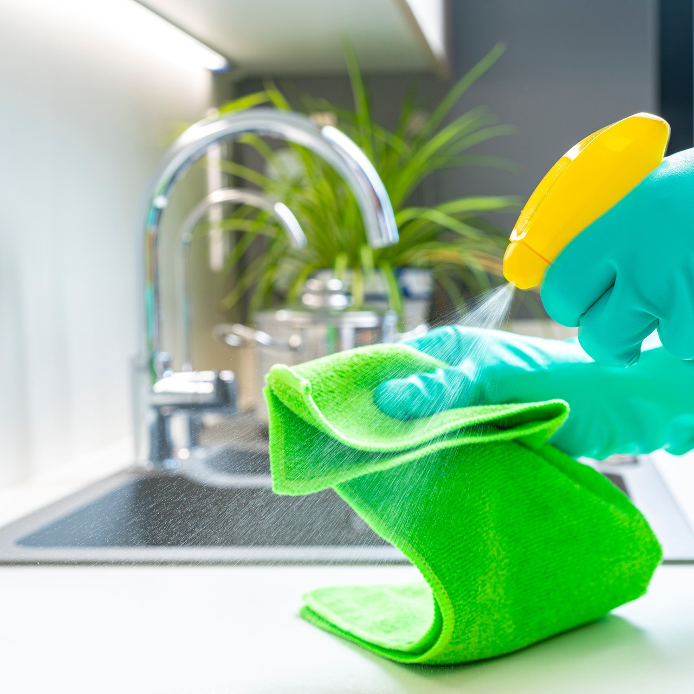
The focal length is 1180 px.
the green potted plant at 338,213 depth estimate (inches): 46
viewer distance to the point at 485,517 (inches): 22
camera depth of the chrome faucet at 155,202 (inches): 34
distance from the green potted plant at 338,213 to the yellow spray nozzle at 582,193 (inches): 28
